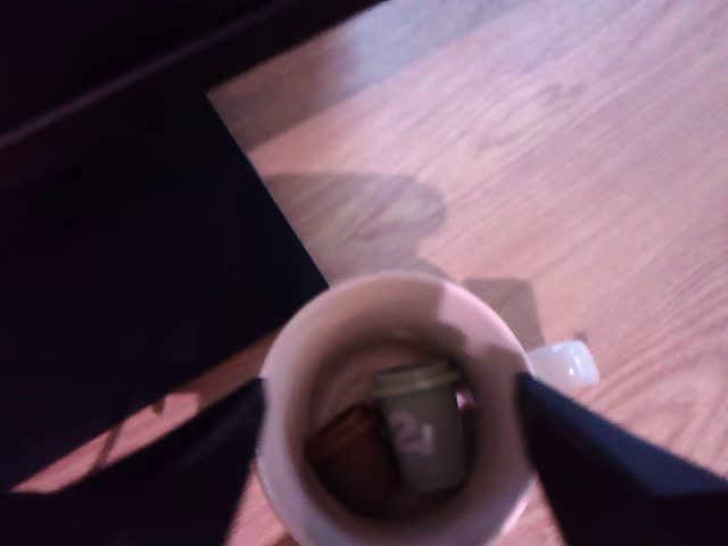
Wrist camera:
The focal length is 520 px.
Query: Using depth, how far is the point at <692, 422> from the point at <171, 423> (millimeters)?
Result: about 221 mm
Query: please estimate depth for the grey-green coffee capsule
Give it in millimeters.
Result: about 173 mm
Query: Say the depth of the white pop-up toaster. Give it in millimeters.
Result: white pop-up toaster not found
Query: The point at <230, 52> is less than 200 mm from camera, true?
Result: yep
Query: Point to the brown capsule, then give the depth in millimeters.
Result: <350, 454>, 175 mm
